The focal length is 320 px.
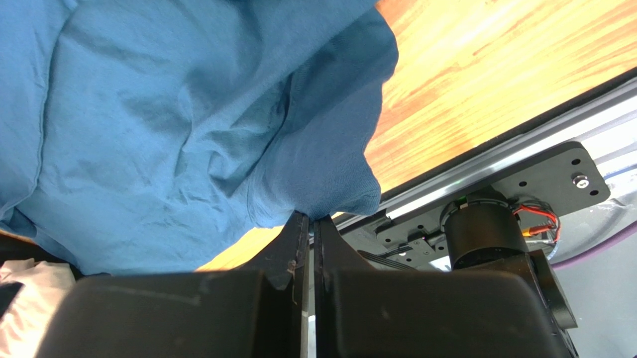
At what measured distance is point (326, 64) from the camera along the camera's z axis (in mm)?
245

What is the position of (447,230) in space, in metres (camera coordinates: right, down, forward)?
(0.123, 0.049, 0.297)

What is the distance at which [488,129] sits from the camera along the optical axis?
0.855ft

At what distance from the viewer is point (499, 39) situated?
21.9 centimetres

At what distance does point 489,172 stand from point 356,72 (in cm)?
15.2

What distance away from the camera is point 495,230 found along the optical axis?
0.831 feet

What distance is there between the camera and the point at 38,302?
46.2 centimetres

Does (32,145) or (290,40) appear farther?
(32,145)

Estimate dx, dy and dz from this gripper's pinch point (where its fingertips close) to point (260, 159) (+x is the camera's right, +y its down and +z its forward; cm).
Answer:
(-5.2, -3.5, 16.6)

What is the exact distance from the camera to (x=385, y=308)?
0.03 metres

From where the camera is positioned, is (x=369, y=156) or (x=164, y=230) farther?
(x=164, y=230)

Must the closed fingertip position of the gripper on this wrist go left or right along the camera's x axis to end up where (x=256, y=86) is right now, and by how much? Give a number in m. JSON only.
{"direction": "left", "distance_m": 0.047}

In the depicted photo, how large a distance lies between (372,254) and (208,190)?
8.06 inches

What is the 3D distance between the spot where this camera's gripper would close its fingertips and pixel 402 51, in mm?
154

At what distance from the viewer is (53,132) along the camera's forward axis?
1.156ft

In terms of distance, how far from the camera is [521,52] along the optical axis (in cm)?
22.1

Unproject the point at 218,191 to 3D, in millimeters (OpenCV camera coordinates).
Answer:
(-106, 15, 355)

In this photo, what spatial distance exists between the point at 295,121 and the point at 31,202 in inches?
16.77

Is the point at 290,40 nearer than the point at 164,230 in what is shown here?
Yes

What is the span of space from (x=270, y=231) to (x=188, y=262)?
16.7 centimetres

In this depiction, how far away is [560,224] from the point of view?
301mm

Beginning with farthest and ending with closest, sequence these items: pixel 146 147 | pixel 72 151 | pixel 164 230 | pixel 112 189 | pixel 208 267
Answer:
pixel 208 267
pixel 164 230
pixel 112 189
pixel 72 151
pixel 146 147

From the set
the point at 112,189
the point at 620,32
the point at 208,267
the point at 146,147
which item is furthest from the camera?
the point at 208,267

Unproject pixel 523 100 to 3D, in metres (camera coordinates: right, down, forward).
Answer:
(0.159, -0.059, 0.241)

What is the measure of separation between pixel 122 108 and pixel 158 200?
0.415 feet

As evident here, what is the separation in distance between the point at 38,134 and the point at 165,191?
152 millimetres

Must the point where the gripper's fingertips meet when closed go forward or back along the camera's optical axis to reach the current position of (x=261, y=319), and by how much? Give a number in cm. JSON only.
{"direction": "back", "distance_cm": 10.9}
